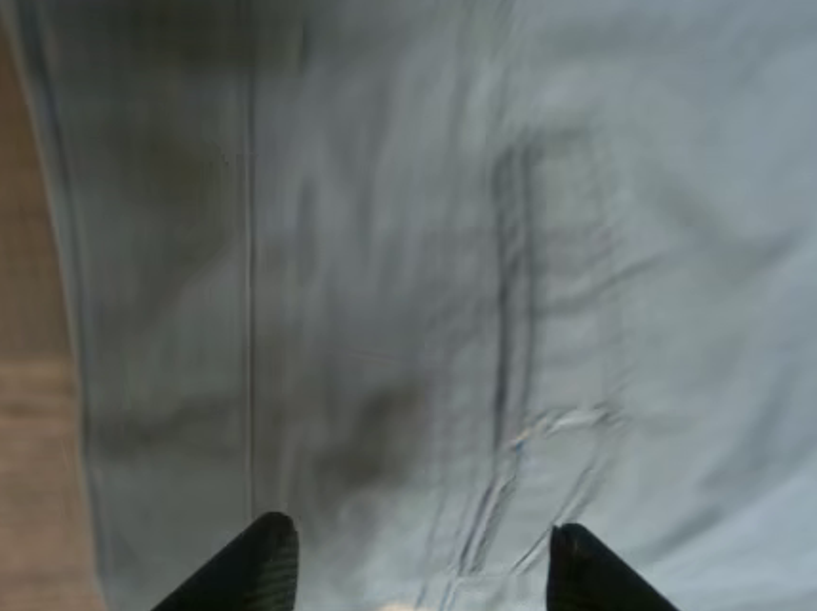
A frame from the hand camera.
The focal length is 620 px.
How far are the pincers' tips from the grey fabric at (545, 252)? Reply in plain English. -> Distance is 9.6 cm.
